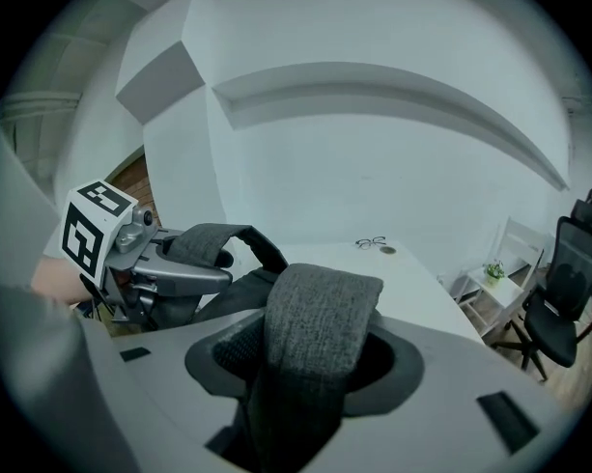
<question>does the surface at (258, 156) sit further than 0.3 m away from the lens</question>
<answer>yes</answer>
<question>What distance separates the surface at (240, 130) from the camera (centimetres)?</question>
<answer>~57.8 cm</answer>
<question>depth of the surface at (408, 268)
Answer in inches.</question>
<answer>~17.4 in</answer>
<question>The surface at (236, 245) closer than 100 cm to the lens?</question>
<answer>yes</answer>
